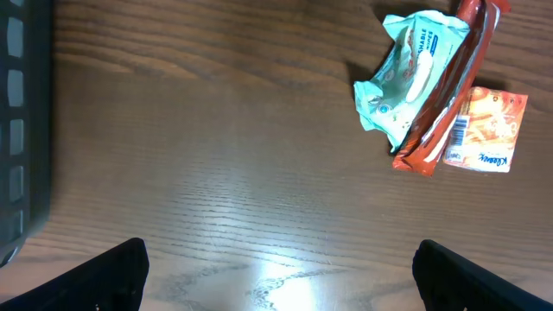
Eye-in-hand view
Q1. If the end effector travels 380 mm straight along where it's pointed, does it stop short of the packet seen at [485, 132]?
A1. No.

Q2. Which way is the packet seen at [485, 132] from the gripper, left or right? Tell me briefly.
A2. My answer: right.

